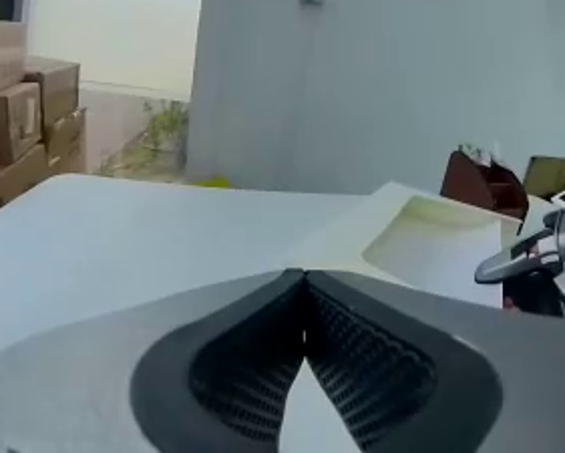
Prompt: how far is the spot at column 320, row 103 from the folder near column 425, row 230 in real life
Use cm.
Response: 70.8cm.

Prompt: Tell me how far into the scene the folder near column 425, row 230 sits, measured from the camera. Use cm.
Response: 47.7cm.

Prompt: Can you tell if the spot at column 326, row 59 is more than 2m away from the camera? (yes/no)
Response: No.

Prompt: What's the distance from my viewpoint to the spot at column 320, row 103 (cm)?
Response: 101.8cm.

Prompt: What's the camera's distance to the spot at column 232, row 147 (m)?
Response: 1.064m.

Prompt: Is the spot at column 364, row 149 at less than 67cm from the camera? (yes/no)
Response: No.

